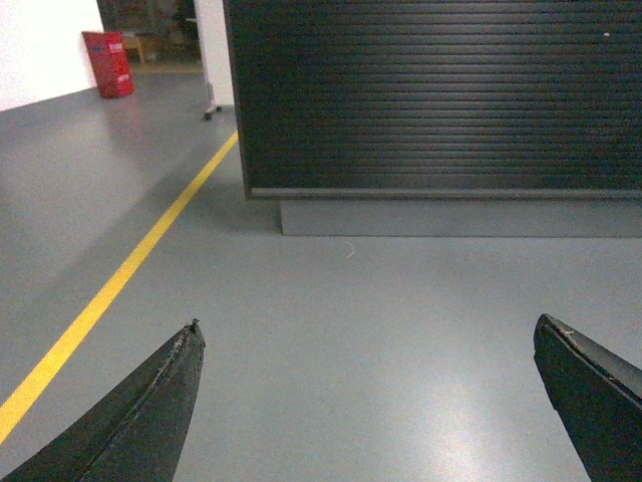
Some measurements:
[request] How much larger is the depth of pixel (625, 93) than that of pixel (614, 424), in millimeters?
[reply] 955 millimetres
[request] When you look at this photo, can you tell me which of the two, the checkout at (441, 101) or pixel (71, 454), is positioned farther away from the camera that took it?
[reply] The checkout at (441, 101)
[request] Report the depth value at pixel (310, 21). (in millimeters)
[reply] 974 millimetres
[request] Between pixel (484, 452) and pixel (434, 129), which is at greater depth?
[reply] Pixel (434, 129)
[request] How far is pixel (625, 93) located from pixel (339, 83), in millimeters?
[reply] 734 millimetres
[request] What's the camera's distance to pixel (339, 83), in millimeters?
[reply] 1041 millimetres
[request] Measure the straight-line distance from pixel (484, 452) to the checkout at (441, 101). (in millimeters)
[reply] 819 millimetres
